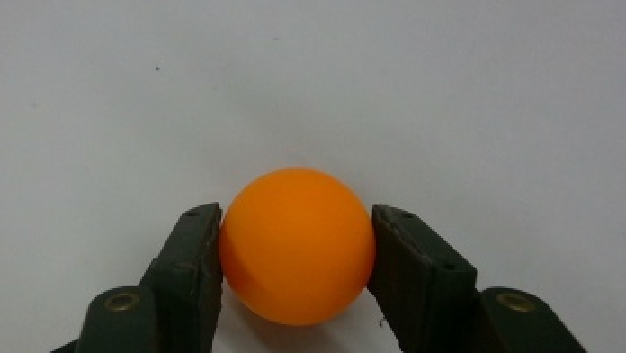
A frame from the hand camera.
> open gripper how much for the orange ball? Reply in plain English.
The orange ball: about 3.4 cm.
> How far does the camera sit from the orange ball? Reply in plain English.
It's about 7.8 cm away.
